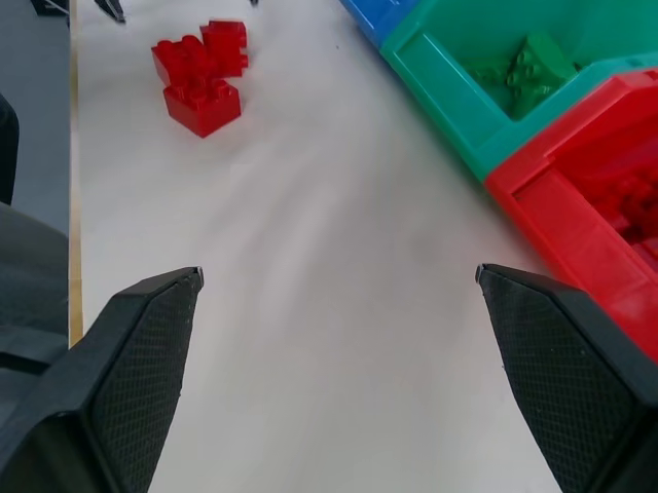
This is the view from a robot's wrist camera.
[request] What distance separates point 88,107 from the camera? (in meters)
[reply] 0.248 meters
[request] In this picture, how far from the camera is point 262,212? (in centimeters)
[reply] 21.5 centimeters
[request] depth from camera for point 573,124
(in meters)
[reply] 0.177 meters
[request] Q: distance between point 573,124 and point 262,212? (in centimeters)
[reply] 15.1 centimeters
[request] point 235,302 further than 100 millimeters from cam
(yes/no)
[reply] yes
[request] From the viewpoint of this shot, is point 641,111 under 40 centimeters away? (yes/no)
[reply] yes
